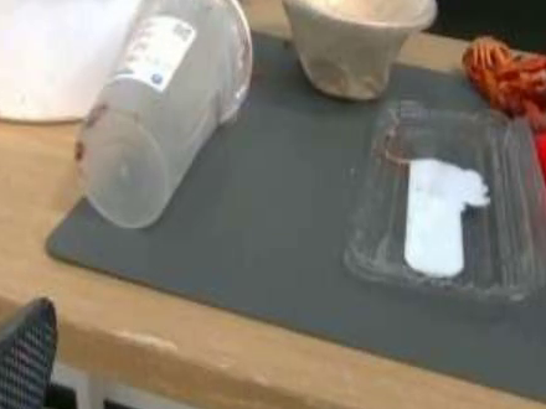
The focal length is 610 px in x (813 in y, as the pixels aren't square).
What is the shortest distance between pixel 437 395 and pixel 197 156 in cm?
21.9

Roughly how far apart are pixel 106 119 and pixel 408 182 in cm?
21.0

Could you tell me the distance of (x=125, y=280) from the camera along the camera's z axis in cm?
31.9

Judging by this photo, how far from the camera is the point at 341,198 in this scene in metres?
0.412

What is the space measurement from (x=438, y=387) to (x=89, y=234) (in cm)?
19.7

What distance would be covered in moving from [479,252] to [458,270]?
2.6 centimetres

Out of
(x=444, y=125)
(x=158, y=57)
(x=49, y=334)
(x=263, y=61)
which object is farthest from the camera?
(x=263, y=61)

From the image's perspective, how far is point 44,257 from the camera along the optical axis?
1.076 feet

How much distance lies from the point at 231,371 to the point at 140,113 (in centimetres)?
12.0

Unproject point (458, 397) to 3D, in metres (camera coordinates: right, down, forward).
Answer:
(0.085, 0.067, 0.281)

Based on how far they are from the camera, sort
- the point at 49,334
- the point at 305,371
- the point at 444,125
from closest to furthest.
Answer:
the point at 49,334
the point at 305,371
the point at 444,125

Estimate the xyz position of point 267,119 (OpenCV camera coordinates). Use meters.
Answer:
(-0.005, -0.051, 0.498)

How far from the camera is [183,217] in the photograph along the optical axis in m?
0.370

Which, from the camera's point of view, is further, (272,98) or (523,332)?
(272,98)

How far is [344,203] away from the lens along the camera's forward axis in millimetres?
406

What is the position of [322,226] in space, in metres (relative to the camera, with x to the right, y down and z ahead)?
(0.030, 0.011, 0.381)

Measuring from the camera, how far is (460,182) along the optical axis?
43.1 cm

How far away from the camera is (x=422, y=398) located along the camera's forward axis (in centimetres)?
27.8

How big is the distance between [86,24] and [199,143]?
11.1cm

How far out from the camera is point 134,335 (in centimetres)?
28.7

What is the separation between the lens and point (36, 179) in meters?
0.390

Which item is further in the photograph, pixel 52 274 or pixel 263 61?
pixel 263 61
